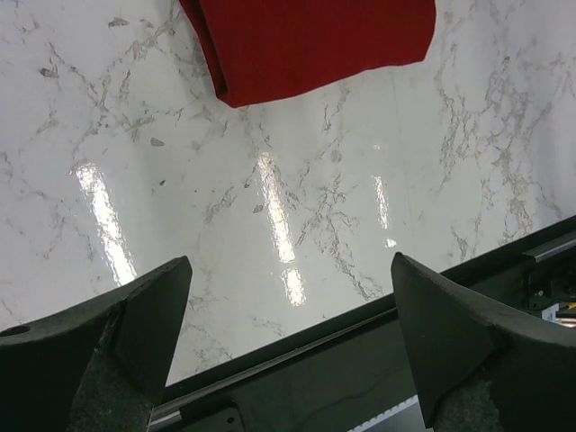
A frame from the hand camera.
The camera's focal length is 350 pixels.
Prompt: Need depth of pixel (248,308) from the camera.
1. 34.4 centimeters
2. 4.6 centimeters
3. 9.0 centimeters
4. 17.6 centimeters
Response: 1

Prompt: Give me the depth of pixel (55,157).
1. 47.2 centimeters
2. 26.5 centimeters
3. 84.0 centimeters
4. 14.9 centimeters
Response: 2

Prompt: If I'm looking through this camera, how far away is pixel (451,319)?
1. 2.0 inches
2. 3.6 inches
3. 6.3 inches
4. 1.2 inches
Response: 2

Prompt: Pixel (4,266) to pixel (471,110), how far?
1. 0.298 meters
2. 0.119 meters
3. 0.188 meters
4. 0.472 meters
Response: 4

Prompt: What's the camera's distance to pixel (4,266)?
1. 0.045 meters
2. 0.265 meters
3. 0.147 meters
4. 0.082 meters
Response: 2

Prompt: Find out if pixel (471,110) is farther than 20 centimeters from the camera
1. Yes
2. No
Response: 1

